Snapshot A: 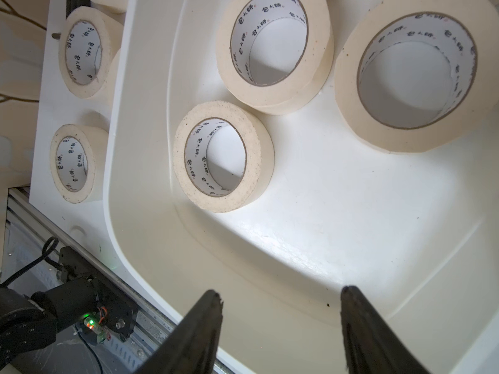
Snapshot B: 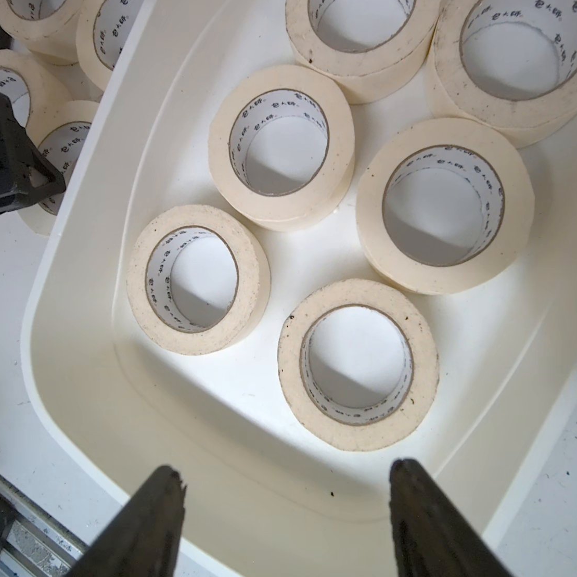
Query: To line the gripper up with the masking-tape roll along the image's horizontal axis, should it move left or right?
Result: left
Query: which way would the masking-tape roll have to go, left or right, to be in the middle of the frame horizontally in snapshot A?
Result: left
